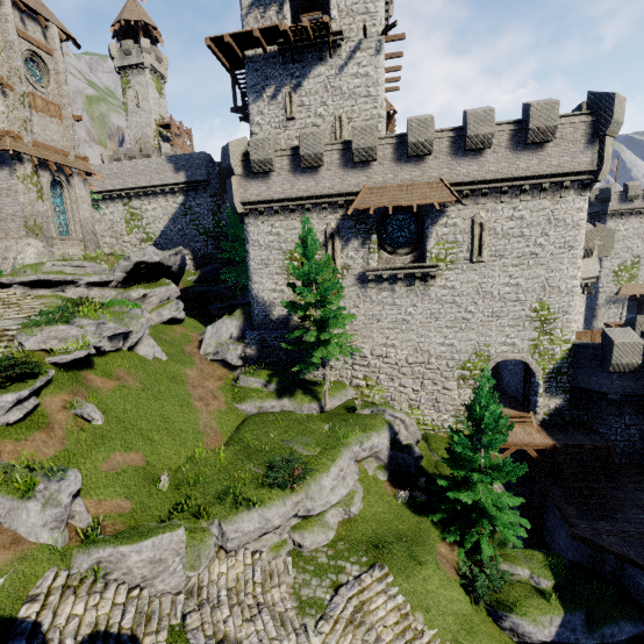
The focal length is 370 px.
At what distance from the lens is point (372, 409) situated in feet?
67.3

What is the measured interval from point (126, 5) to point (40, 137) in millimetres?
51718

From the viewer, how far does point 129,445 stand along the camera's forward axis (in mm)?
14836

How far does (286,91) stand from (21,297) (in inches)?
871

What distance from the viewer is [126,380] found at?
1814 cm

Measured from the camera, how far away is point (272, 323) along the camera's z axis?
24800 mm

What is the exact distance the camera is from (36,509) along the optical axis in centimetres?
1022

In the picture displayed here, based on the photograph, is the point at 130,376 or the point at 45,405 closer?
the point at 45,405

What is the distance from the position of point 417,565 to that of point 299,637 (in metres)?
5.40

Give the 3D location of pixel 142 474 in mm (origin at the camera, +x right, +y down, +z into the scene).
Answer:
(-7150, 6094, 14185)

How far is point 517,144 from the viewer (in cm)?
2074

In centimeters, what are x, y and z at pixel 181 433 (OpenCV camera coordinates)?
(-679, 539, 1744)

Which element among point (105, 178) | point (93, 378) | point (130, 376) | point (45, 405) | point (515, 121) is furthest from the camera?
point (105, 178)

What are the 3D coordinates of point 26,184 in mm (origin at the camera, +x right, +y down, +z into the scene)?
(-18422, -8518, 22876)

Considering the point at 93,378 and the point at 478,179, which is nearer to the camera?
the point at 93,378

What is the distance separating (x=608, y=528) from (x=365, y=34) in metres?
31.4

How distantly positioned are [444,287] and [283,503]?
1536 cm

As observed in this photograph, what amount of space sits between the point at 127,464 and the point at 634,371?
25360 mm

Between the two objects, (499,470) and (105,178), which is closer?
(499,470)

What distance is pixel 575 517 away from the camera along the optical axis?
17.6 metres

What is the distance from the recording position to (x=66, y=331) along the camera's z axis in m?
15.8

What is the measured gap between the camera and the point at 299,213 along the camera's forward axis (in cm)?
2338

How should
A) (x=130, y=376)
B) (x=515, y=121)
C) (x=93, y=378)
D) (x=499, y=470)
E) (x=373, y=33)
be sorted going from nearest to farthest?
(x=499, y=470) < (x=93, y=378) < (x=130, y=376) < (x=515, y=121) < (x=373, y=33)
